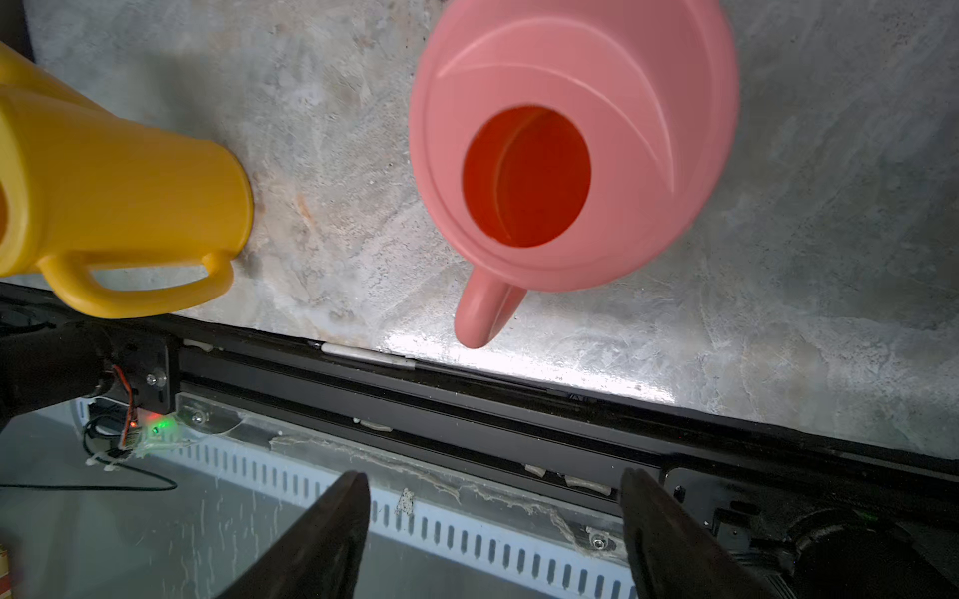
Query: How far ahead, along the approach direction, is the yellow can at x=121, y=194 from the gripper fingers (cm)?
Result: 13.3
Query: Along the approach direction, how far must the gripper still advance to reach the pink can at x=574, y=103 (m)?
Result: 0.044
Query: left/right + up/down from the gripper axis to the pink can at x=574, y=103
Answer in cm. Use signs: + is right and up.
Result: 2.4, 9.1
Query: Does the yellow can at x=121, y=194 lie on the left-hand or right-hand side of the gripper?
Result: left
